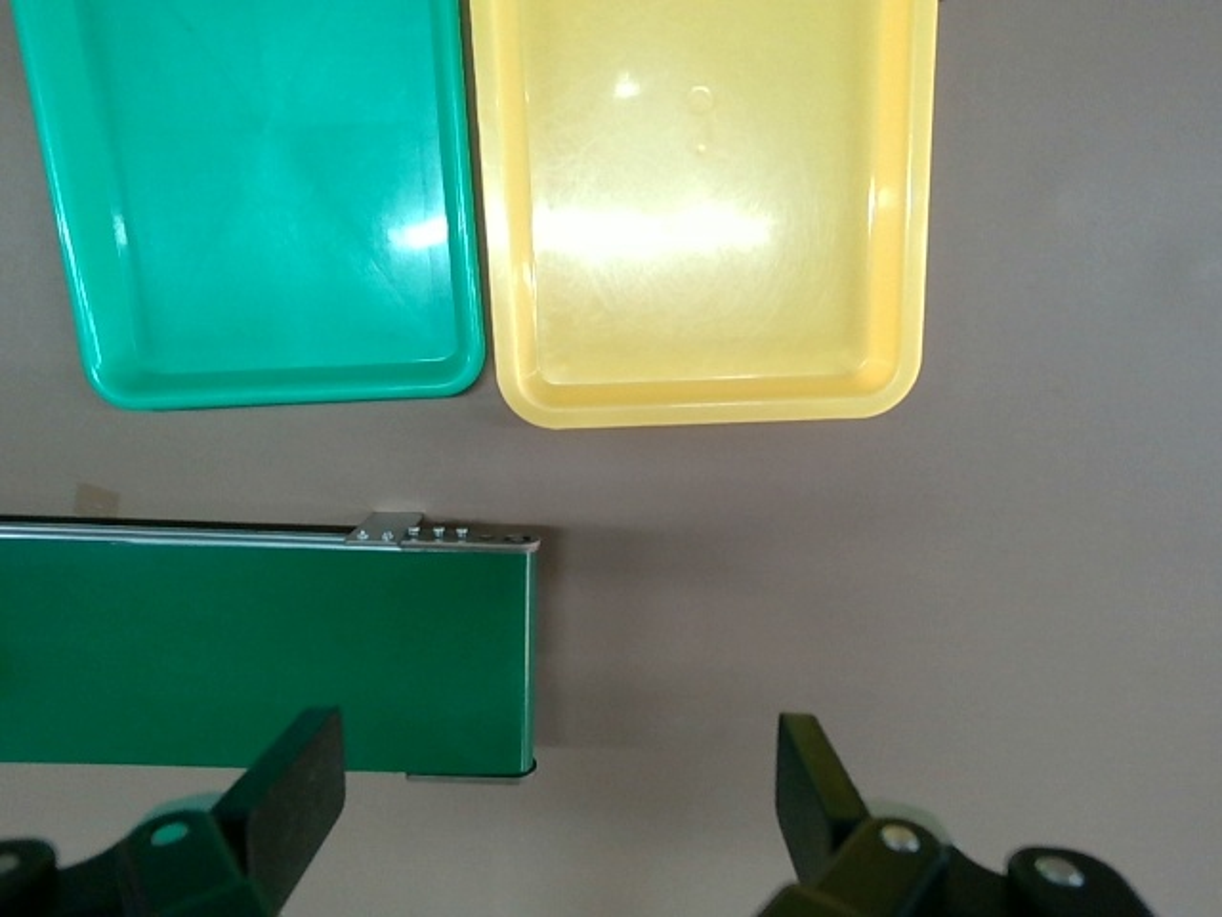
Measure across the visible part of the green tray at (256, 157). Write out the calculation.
Actual size ~ 25.1 cm
Edge pixels: (54, 206), (469, 187)
Apparent size = sqrt((469 - 54)**2 + (206 - 187)**2) = 415 px
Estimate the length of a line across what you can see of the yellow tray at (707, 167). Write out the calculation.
Actual size ~ 26.5 cm
Edge pixels: (485, 213), (927, 213)
Apparent size = 927 - 485 = 442 px
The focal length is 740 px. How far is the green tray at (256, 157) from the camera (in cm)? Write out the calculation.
Distance = focal length * actual size / apparent size = 740 * 25.1 / 415 = 44.8 cm
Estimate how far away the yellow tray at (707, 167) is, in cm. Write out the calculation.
Distance = focal length * actual size / apparent size = 740 * 26.5 / 442 = 44.4 cm
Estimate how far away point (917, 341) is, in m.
0.457
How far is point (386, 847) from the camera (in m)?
0.561
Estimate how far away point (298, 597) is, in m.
0.445
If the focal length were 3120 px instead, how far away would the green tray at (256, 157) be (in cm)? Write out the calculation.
Distance = focal length * actual size / apparent size = 3120 * 25.1 / 415 = 188.7 cm
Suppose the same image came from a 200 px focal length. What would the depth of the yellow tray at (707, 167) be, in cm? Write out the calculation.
Distance = focal length * actual size / apparent size = 200 * 26.5 / 442 = 12.0 cm
